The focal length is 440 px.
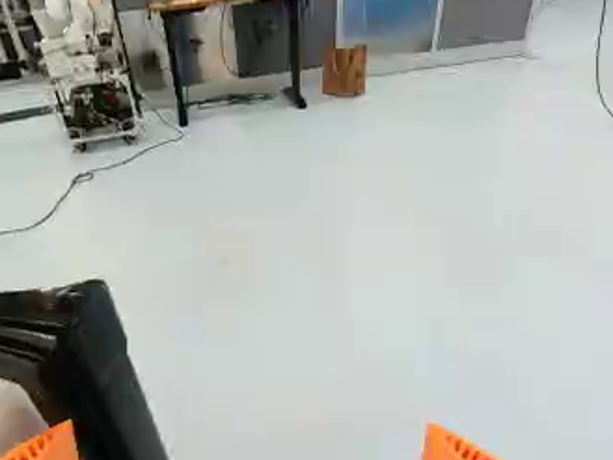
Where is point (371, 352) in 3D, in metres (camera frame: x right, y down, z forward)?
(0.192, 0.359, 1.288)

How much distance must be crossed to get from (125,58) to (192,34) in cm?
63.8

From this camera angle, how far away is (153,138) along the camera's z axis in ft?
10.194

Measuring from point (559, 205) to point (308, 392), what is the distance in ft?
4.854

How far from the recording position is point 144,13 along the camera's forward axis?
3.523 meters

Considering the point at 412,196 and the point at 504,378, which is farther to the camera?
the point at 412,196

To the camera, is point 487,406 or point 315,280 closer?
point 487,406

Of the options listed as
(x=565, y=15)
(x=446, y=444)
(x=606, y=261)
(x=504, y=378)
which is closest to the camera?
(x=446, y=444)

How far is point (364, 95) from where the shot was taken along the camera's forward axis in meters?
3.709

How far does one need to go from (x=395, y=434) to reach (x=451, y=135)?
85.73 inches

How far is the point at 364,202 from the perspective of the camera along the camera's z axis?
216.6cm

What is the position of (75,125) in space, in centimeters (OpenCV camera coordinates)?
(-150.9, -67.4, 297.4)

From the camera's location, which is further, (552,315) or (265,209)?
(265,209)

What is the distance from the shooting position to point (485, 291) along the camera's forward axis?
154.5 cm

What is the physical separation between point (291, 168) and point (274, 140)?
476 millimetres

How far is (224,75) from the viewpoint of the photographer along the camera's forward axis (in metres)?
3.803

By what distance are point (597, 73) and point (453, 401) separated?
3.634m

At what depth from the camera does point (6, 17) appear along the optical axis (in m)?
4.977

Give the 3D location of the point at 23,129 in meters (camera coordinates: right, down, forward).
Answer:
(-2.221, -0.790, 3.517)

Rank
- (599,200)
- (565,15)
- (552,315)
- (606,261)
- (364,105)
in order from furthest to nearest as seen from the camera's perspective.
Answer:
(565,15)
(364,105)
(599,200)
(606,261)
(552,315)

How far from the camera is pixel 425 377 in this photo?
120.1 centimetres

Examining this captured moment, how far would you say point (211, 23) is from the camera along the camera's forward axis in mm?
3635

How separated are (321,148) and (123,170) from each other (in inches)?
45.48
